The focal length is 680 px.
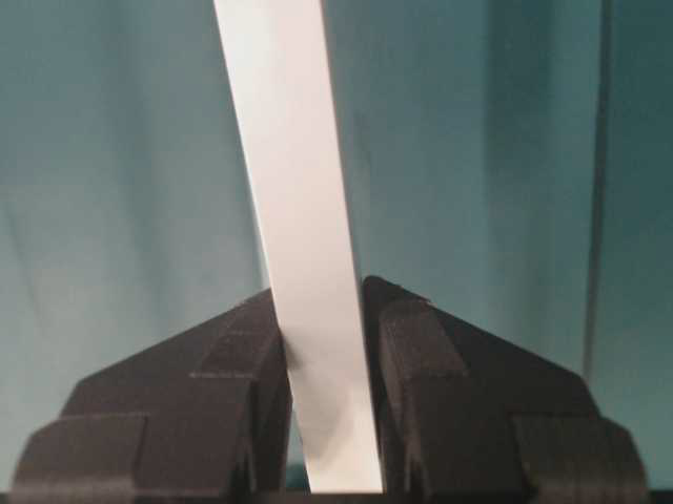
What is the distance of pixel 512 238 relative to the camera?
38.1 cm

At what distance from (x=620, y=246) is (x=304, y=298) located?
0.309 m

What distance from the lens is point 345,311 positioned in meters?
0.119

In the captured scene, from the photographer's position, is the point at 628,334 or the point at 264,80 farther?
the point at 628,334

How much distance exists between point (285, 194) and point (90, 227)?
309 millimetres

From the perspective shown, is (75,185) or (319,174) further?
(75,185)

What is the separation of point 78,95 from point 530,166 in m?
0.243

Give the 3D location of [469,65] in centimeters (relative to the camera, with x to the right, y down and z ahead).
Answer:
(6.9, -10.0, 34.6)

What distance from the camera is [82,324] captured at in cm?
41.9

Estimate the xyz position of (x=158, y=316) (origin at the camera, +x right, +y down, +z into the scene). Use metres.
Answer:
(-0.106, 0.033, 0.415)

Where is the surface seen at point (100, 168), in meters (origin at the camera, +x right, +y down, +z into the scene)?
(-0.128, -0.052, 0.377)

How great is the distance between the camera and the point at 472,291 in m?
0.396

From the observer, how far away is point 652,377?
1.362 feet

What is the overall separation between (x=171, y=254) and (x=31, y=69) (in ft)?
0.402

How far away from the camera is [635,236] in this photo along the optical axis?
37.7 cm

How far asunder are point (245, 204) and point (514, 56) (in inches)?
6.40

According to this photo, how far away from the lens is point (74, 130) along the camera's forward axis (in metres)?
0.369

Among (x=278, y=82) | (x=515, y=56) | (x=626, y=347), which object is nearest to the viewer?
(x=278, y=82)

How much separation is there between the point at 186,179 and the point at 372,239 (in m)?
0.109

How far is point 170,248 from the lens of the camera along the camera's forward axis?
395 mm

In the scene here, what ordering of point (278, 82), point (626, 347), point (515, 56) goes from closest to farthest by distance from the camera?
point (278, 82) < point (515, 56) < point (626, 347)

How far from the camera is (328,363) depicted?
12.3 centimetres
